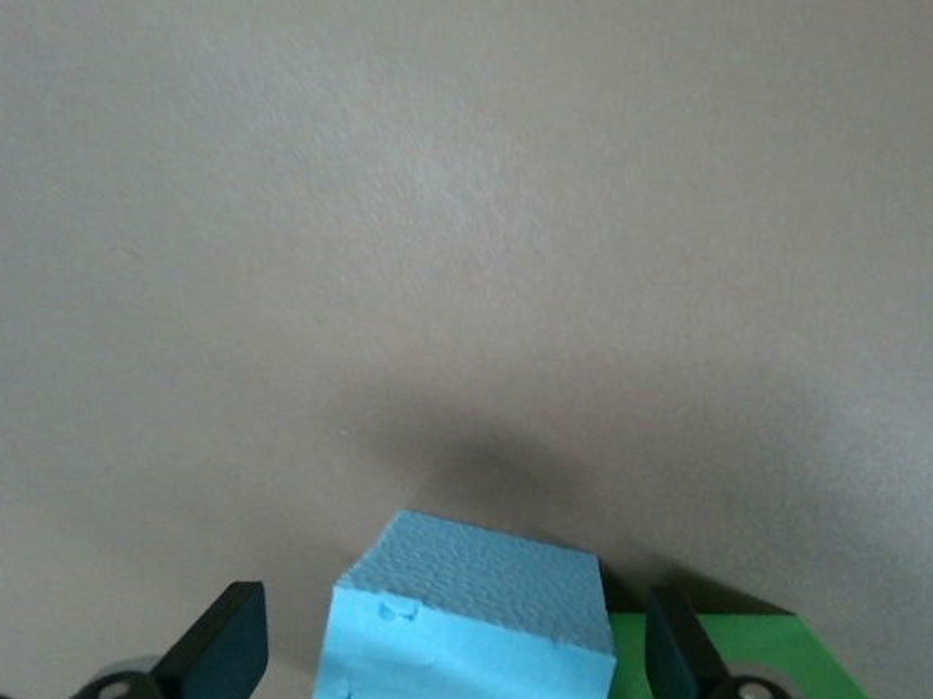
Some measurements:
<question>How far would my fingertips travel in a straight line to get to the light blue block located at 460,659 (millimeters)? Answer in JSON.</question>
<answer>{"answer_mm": 36}</answer>
